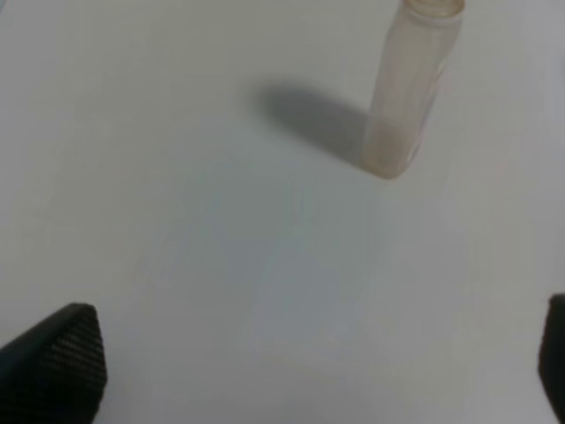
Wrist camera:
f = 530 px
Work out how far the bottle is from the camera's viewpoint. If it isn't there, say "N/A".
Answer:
~39.9 cm
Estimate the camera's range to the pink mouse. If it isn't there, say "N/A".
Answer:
N/A
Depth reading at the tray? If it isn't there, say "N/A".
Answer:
N/A
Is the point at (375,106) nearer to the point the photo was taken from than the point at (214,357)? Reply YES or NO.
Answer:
NO
